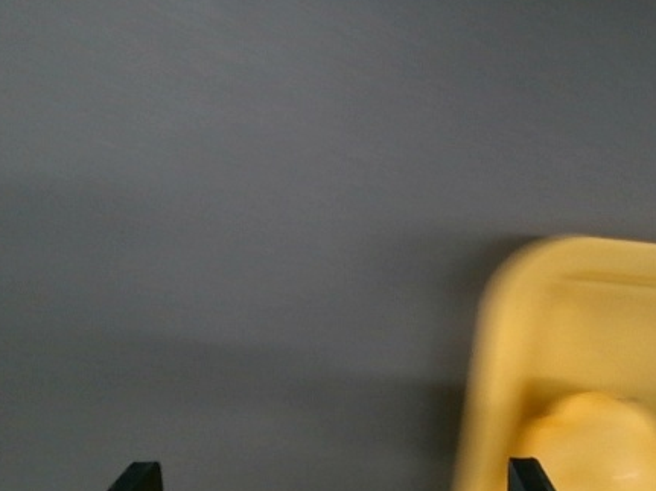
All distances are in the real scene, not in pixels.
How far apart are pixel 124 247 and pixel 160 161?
1.81 inches

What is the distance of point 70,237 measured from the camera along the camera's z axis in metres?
0.296

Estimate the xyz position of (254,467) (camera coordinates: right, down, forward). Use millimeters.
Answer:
(-38, 115, 304)

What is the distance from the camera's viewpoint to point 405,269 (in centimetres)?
27.2

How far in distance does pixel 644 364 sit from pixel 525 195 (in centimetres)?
9.6

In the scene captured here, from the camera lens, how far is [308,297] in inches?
11.12

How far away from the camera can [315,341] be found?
0.938 feet

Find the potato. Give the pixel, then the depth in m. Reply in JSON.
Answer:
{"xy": [600, 458], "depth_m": 0.226}

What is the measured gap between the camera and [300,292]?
282 mm

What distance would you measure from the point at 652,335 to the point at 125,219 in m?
0.251

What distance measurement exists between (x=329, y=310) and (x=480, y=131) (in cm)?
10.8

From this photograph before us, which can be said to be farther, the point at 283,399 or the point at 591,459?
the point at 283,399

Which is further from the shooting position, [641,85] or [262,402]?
[262,402]

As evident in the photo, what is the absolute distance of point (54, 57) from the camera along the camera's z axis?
281 mm

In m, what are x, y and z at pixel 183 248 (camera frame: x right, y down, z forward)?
(-0.068, 0.002, 0.288)

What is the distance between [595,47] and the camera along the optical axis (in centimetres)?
24.3

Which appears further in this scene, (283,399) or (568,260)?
(283,399)

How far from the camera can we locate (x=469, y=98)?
0.255 metres
